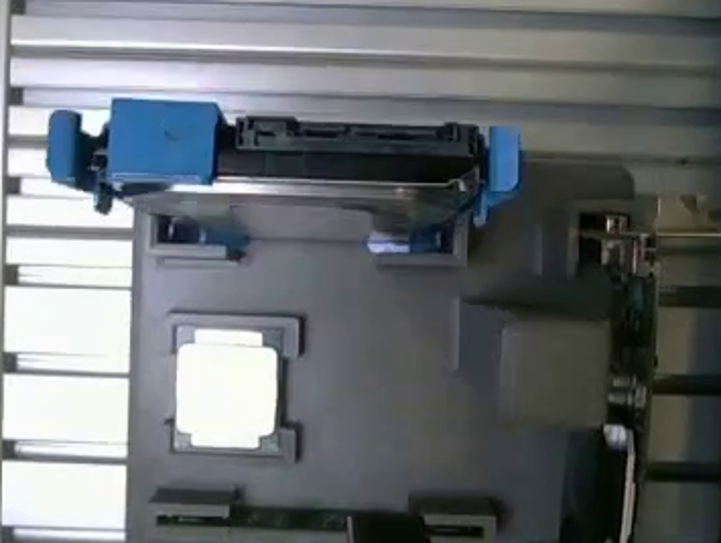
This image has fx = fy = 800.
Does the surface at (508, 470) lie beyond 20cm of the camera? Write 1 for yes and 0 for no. 1
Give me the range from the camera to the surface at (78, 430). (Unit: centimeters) 35.4cm
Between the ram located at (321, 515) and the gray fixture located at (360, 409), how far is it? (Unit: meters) 0.049m
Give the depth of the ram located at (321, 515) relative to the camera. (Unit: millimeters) 346mm
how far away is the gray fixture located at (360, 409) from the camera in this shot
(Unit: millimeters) 347mm
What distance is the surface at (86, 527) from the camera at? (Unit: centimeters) 35.4cm
